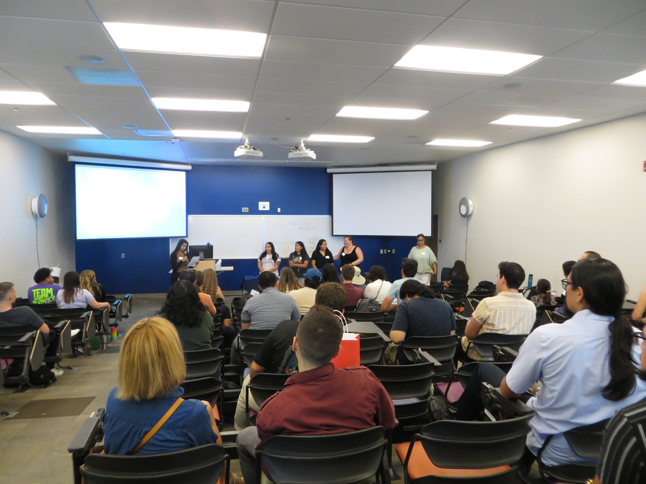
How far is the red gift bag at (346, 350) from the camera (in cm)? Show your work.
Edge pixels: (344, 332), (344, 367)
True size ≈ 19.2 cm
Size in the image = 367 − 332 = 35 px
Focal length ≈ 410 px
Distance from the camera = focal length × true size / size in the image = 410 × 19.2 / 35 = 224.9 cm
